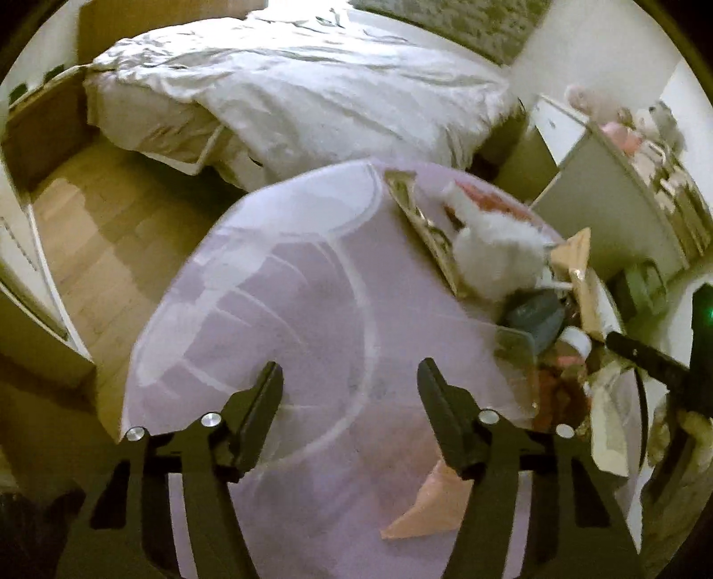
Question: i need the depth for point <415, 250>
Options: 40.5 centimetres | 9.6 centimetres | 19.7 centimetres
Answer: 19.7 centimetres

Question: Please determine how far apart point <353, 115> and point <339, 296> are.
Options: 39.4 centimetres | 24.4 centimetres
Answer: 39.4 centimetres

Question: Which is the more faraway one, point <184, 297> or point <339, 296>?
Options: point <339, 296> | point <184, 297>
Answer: point <339, 296>

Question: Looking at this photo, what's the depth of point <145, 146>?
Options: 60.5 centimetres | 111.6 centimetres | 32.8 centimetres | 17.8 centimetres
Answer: 60.5 centimetres

